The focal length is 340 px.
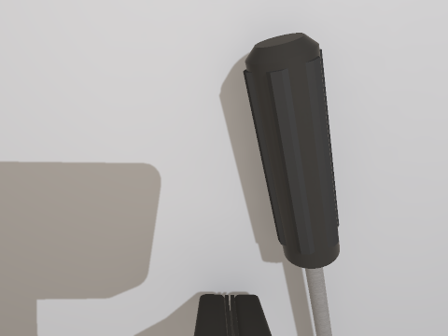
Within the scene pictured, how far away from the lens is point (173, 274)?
128mm

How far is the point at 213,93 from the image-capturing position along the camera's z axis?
9.8cm

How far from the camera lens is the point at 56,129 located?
9.8cm

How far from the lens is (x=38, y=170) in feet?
0.339

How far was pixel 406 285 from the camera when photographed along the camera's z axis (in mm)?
142

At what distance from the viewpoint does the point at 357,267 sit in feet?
0.444

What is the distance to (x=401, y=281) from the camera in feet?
0.463

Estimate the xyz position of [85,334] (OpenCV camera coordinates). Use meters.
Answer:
(-0.059, 0.070, 0.139)

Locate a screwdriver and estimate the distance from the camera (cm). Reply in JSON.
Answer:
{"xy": [297, 156], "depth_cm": 8.8}

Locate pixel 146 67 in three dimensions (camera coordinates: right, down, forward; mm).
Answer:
(-22, -28, 93)

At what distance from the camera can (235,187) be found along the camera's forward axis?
0.372ft

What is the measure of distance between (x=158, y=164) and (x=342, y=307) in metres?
0.101
